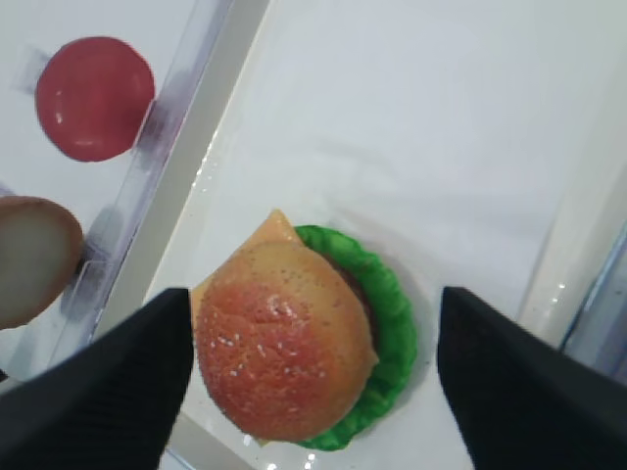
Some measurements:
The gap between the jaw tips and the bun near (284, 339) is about 8 centimetres.
